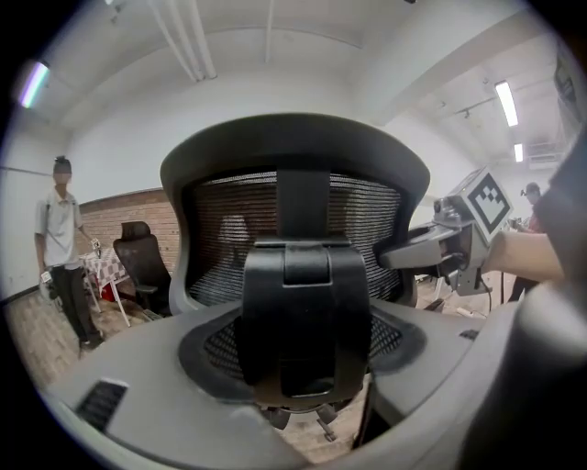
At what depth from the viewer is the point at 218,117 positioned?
95.7cm

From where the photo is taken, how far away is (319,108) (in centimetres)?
112.3

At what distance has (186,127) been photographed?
0.899 meters

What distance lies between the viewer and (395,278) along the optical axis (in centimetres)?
16.4

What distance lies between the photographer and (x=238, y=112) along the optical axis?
984mm

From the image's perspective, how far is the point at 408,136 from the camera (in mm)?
1338

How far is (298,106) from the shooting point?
3.551ft

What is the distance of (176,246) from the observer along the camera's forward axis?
1.105 meters
